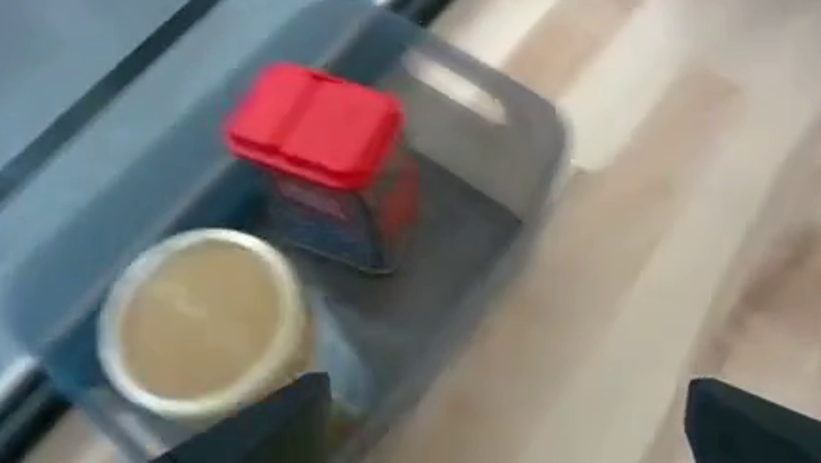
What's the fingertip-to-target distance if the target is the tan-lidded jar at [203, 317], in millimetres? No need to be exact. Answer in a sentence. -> The gap from the gripper tips to the tan-lidded jar at [203, 317] is around 117 mm.
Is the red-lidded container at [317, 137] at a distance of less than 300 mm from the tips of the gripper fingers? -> Yes.
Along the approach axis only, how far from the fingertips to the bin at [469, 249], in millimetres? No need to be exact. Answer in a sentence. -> Projected onto the approach axis, the distance from the fingertips to the bin at [469, 249] comes to 203 mm.
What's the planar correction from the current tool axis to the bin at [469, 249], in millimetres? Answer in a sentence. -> Move the gripper 4 mm to the left and 29 mm down.
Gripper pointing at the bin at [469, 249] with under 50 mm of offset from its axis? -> Yes.
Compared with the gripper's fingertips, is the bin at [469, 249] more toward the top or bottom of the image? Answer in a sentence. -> The bin at [469, 249] is closer to the top edge than the gripper's fingertips.
